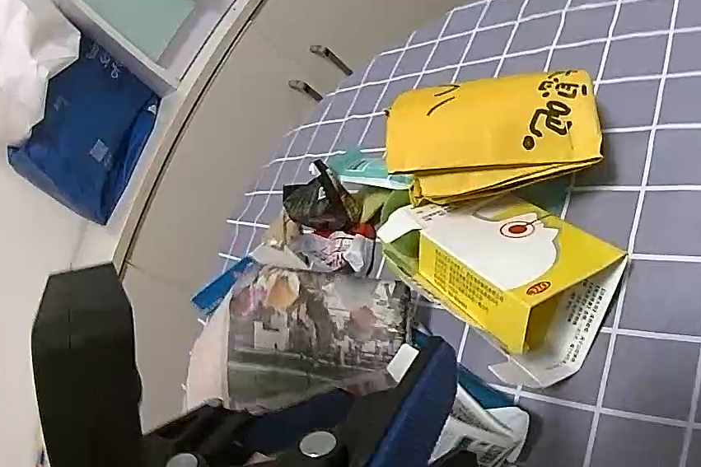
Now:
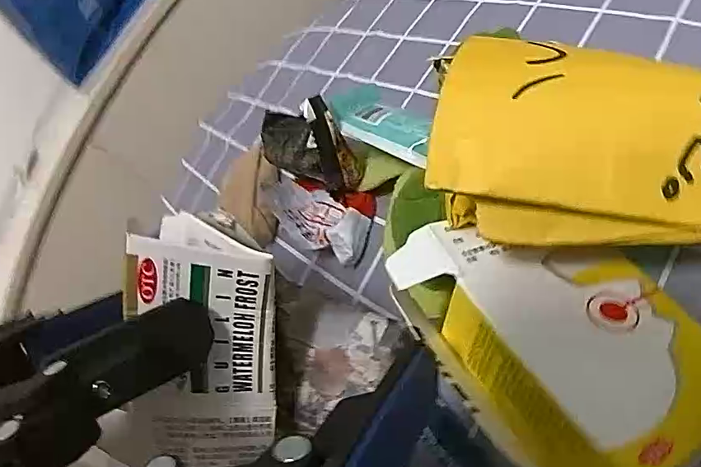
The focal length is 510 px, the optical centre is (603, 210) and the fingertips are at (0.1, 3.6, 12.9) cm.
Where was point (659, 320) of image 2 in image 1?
[548, 229]
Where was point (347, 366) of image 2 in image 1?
[372, 317]
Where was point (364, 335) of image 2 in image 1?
[381, 294]
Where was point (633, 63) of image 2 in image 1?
[499, 79]
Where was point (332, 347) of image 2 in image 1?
[360, 307]
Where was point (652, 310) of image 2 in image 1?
[544, 224]
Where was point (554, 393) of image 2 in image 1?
[477, 272]
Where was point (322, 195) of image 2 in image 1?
[336, 234]
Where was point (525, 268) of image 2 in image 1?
[462, 218]
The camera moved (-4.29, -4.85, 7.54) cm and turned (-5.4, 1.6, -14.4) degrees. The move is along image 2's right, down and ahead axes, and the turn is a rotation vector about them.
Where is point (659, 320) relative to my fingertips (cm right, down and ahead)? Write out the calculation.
Match in image 1: (548, 229)
Lens distortion: small
With the camera's turn undone = (548, 229) rotated by (5.4, -1.6, 14.4) degrees = (537, 165)
Shift in y = 165 - 320 = -155 px
Pixels from centre = 165 - 210 = -45 px
Depth = (focal length * move down - pixels from centre * move ahead) / shift = (510 * (-4.85) - (-45) * 7.54) / (-155) = (-2473.5 - (-339.3)) / (-155) = -2134.2 / (-155) = 13.8 cm
Right of the camera = (x - centre x) * depth / focal length = (659 - 603) * 13.8 / 510 = 1.5 cm
Down from the camera = (y - centre y) * depth / focal length = (320 - 210) * 13.8 / 510 = 3.0 cm
Offset = (right, down, depth) - fingertips = (1.5, 3.0, 13.8) - (0.1, 3.6, 12.9) = (1.4, -0.6, 0.9) cm
Would the fingertips close on that exact spot? maybe
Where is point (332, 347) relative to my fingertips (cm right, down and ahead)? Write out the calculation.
Match in image 1: (360, 307)
Lens distortion: too large to triangulate
Depth ≈ 14.2 cm
Right of the camera ≈ -8.7 cm
Down from the camera ≈ 4.4 cm
Offset = (right, down, depth) - fingertips = (-8.7, 4.4, 14.2) - (0.1, 3.6, 12.9) = (-8.8, 0.8, 1.3) cm
Would the fingertips close on that exact spot? no
